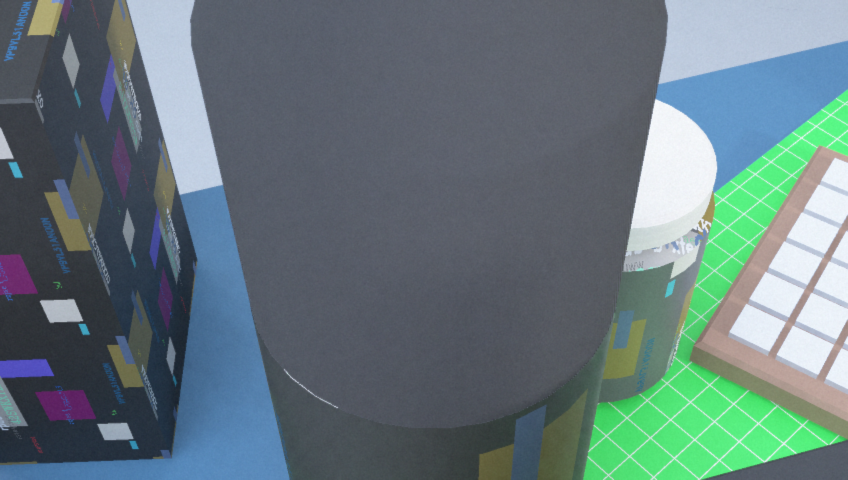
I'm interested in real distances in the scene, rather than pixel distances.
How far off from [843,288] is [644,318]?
0.106 meters

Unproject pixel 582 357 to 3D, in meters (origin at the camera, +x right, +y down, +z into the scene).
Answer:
(0.035, 0.026, 0.239)

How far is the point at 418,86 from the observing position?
17.0cm

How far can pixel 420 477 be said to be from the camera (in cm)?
25.1

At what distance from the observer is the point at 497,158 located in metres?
0.175

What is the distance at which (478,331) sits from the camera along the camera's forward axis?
8.23 inches

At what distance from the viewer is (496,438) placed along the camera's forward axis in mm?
242

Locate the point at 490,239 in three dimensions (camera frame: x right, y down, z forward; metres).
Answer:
(0.011, 0.000, 0.189)

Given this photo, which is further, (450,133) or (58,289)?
(58,289)

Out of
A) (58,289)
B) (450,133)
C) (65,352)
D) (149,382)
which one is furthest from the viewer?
(149,382)

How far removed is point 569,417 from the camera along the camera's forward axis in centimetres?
25.6

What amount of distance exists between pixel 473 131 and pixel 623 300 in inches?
7.96

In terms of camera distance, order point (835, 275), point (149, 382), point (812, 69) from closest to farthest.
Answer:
point (149, 382), point (835, 275), point (812, 69)

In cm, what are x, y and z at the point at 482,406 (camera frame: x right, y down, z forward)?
(1.2, 3.5, 23.0)

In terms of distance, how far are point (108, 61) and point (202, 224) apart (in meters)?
0.150

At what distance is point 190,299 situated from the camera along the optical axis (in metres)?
0.450

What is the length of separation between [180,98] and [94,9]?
1.380 metres

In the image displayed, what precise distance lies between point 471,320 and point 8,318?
0.190 m

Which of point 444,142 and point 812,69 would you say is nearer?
point 444,142

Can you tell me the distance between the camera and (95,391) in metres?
0.370

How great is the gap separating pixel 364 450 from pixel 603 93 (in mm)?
107

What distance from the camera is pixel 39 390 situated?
368 mm

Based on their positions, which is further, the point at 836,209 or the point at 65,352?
the point at 836,209
